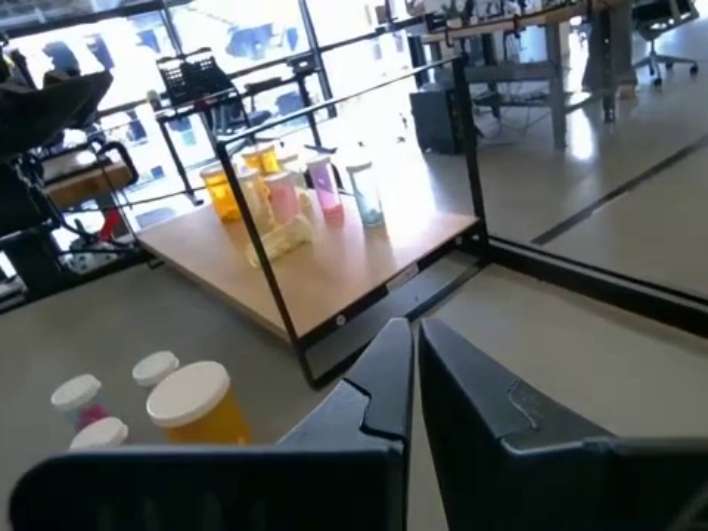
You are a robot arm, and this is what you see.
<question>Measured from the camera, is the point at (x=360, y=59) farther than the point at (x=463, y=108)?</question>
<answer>yes</answer>
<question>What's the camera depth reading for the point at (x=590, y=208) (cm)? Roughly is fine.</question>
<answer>The point at (x=590, y=208) lies at roughly 219 cm from the camera.</answer>
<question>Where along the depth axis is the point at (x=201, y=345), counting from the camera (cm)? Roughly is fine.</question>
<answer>The camera depth at the point at (x=201, y=345) is 44 cm.</answer>
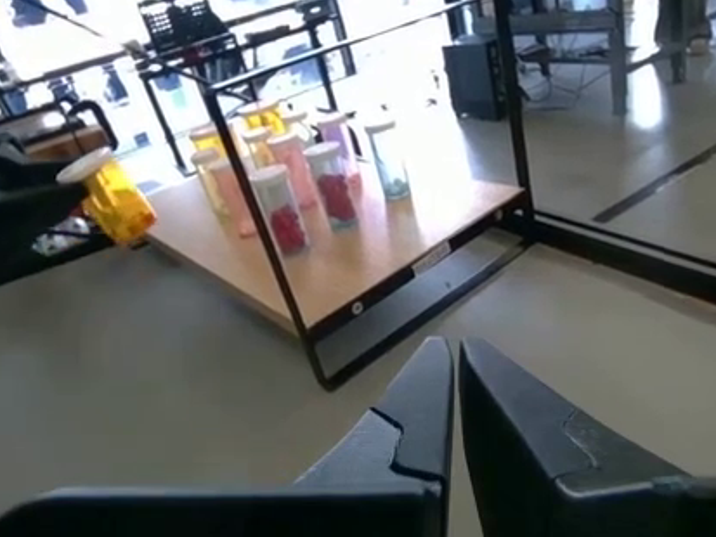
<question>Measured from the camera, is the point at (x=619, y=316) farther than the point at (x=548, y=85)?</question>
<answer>no</answer>
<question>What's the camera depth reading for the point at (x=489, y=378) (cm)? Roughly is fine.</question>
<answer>The point at (x=489, y=378) lies at roughly 8 cm from the camera.</answer>
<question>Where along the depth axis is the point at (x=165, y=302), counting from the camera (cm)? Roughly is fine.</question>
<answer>The camera depth at the point at (x=165, y=302) is 52 cm.</answer>
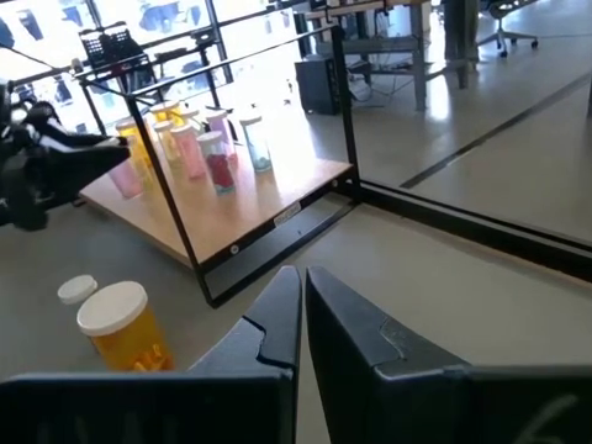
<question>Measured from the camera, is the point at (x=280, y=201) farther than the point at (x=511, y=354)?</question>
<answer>yes</answer>
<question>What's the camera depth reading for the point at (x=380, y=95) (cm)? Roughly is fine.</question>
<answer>The point at (x=380, y=95) lies at roughly 355 cm from the camera.</answer>
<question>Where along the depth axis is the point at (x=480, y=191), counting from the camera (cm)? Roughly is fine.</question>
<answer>The camera depth at the point at (x=480, y=191) is 186 cm.</answer>
